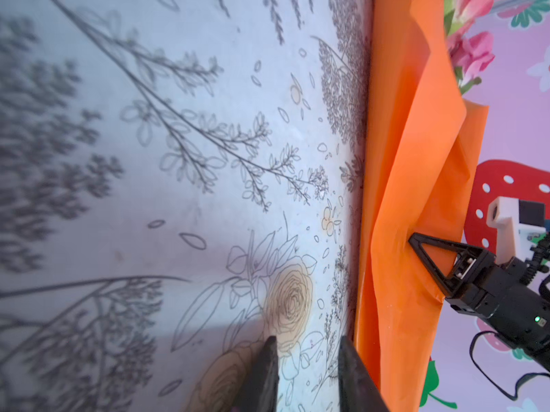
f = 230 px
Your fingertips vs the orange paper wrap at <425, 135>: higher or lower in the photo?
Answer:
In the photo, the fingertips appear lower than the orange paper wrap at <425, 135>.
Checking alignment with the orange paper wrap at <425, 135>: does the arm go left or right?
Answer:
It's right for the orange paper wrap at <425, 135>.
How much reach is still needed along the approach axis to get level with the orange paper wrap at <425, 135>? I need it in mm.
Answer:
Approximately 127 mm.
